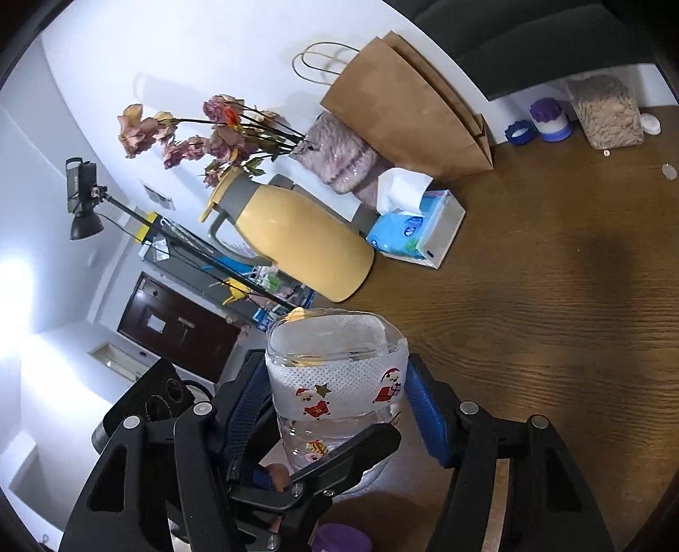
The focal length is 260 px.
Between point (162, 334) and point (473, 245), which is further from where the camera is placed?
point (162, 334)

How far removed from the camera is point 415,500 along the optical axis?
0.606 feet

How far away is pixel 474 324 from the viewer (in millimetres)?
249

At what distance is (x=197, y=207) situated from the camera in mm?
1527

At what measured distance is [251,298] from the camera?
2.62m

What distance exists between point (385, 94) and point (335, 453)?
43.6cm

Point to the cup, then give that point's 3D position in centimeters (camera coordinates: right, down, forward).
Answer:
[335, 382], at (0.0, 3.7, 9.8)

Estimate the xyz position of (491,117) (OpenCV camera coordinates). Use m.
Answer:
(0.257, -0.283, 0.306)

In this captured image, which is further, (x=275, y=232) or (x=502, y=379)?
(x=275, y=232)

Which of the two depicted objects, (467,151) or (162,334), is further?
(162,334)

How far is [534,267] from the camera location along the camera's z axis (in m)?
0.21

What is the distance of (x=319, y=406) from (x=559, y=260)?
25.8 cm

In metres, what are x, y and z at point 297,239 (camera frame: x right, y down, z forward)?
(-0.064, -0.080, 0.423)

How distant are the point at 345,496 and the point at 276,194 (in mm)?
459

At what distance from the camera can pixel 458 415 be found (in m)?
0.07

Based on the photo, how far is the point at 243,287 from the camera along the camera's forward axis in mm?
2412

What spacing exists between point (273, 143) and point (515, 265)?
0.47m

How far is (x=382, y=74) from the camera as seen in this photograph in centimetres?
28.4
